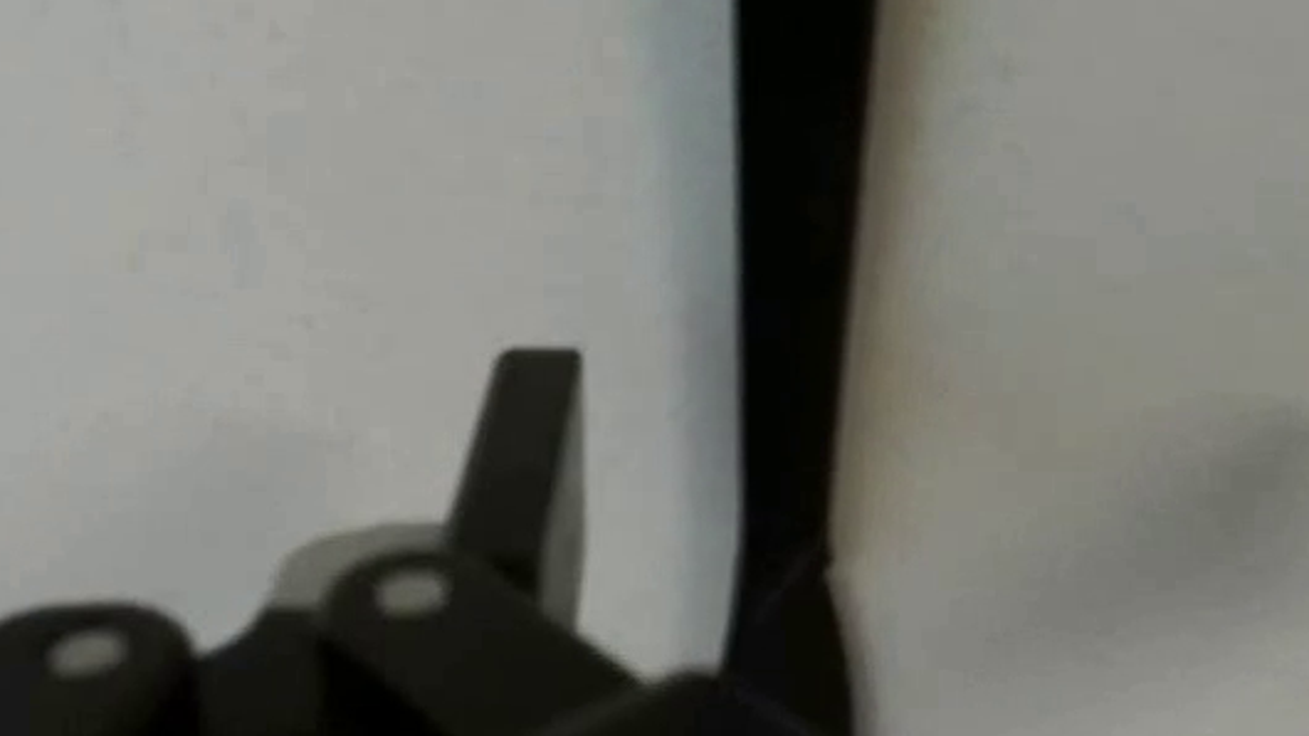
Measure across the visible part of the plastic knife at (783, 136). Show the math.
Physical size ≈ 1.2 cm
Edges: (734, 136), (867, 137)
Size in the image = √((867 − 734)² + (137 − 136)²) = 133 px
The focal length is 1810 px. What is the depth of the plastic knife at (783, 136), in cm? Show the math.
Depth = focal length × physical size ÷ size in the image = 1810 × 1.2 ÷ 133 = 16.3 cm
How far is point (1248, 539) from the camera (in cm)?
18.2
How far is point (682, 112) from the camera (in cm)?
16.7
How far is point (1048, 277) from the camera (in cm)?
17.1
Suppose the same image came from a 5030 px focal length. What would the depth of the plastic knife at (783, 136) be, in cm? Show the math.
Depth = focal length × physical size ÷ size in the image = 5030 × 1.2 ÷ 133 = 45.4 cm
